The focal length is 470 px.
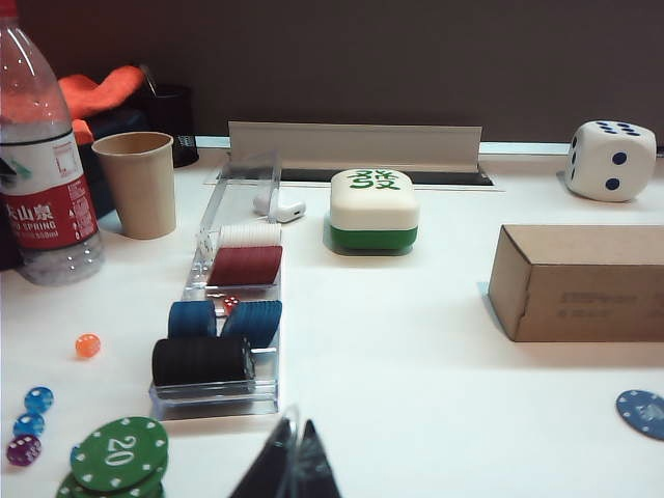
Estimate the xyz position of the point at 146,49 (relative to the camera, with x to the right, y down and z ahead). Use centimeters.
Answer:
(-27.0, -28.0, 65.8)

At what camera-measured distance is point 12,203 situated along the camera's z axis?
364 mm

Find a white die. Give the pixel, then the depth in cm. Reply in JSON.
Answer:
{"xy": [611, 159], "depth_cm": 55.8}

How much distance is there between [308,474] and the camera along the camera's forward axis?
0.081m

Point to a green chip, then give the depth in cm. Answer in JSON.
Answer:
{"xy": [118, 454], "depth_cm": 20.0}

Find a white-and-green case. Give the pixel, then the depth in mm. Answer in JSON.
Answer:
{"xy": [374, 211], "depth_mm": 434}

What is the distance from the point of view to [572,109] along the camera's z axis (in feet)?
2.276

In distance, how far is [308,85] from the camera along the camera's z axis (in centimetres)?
68.1

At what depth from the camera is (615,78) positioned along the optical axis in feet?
2.197

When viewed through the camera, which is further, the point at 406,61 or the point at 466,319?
the point at 406,61

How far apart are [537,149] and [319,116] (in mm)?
340

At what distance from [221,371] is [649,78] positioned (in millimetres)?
715

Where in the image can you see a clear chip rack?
(230, 311)

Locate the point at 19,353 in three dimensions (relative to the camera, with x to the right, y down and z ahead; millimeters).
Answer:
(-228, 73, 335)

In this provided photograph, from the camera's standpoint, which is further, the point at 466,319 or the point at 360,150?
the point at 360,150

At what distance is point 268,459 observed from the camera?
0.275ft

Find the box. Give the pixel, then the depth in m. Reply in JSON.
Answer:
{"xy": [576, 282], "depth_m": 0.329}

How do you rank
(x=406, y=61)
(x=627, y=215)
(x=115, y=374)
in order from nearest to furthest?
(x=115, y=374)
(x=627, y=215)
(x=406, y=61)

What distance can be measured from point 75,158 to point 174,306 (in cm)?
16.5

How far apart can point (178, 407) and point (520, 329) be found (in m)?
0.242

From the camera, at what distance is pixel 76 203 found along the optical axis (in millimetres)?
385

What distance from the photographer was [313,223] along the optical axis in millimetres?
522
